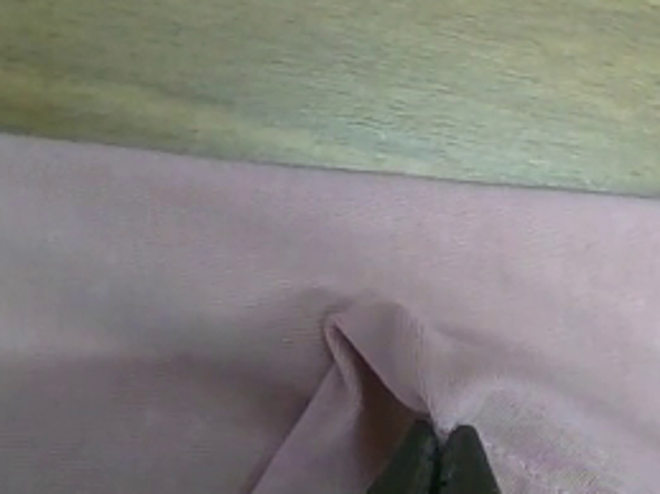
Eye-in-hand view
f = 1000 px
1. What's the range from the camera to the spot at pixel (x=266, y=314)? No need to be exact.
7 inches
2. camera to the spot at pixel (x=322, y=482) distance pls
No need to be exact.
7 inches
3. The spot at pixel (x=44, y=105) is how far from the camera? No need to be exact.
7 inches
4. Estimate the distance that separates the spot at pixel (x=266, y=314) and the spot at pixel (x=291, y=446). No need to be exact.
1 inch
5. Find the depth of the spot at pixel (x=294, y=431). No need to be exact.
7 inches
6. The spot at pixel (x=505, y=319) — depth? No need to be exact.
8 inches
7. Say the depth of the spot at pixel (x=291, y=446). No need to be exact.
7 inches
